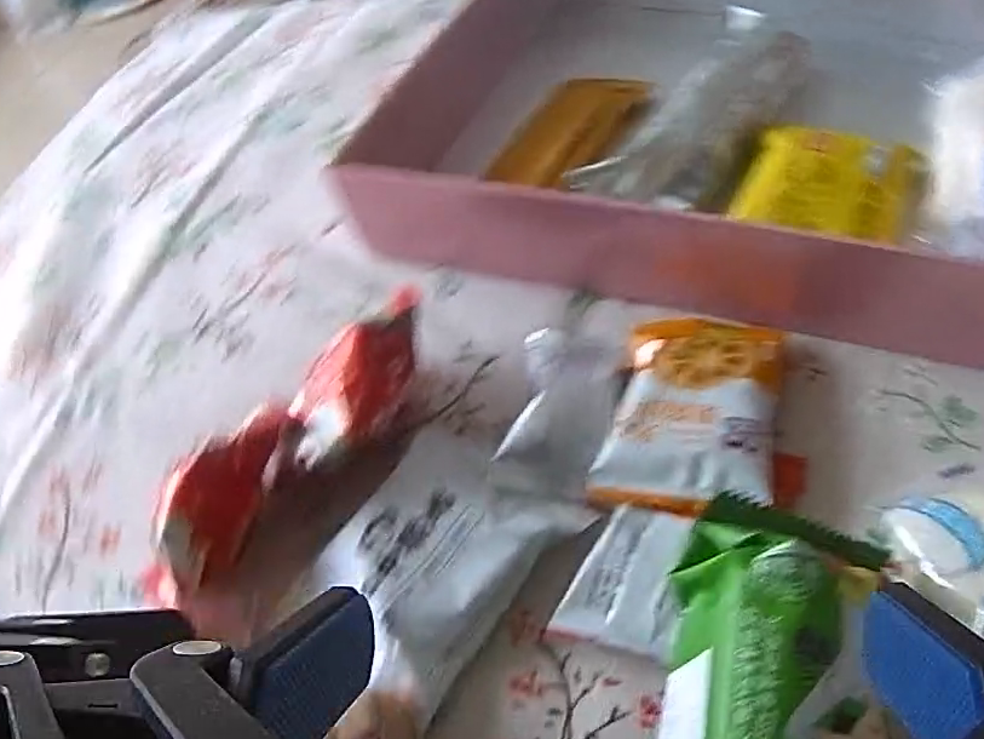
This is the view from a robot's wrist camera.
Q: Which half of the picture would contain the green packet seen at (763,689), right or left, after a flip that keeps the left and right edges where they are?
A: Right
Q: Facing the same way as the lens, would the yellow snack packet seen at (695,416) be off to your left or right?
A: Right
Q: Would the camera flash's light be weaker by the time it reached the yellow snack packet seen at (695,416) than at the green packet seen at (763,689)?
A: Yes
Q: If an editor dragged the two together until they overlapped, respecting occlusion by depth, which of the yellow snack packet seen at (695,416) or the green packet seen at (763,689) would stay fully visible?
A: The green packet
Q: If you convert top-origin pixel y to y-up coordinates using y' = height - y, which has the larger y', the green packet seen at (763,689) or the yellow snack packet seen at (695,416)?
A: The yellow snack packet
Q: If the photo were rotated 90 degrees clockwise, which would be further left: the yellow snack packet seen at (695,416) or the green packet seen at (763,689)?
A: The green packet
